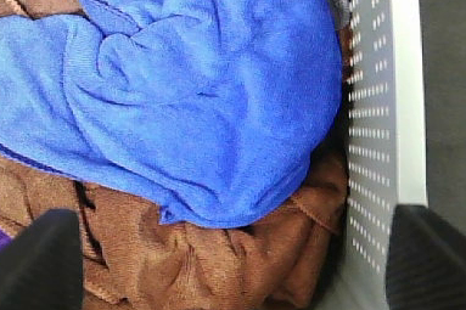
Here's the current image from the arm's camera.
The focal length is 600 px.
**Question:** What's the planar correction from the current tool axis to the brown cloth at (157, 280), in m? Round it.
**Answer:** 0.04 m left, then 0.14 m down.

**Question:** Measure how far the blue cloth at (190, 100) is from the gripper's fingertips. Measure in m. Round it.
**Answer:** Roughly 0.22 m.

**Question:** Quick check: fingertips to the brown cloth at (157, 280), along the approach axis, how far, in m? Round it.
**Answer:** Roughly 0.17 m.

